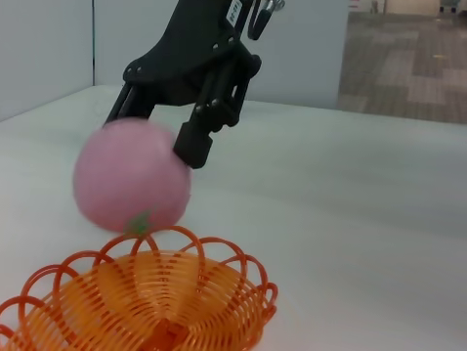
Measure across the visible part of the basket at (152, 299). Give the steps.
Real span ≈ 13.6 cm
Opposite edges: (22, 288), (276, 288)
Apparent span = 276 − 22 = 254 px
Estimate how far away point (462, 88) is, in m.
3.033
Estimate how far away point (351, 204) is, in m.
0.523
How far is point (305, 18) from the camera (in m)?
0.822
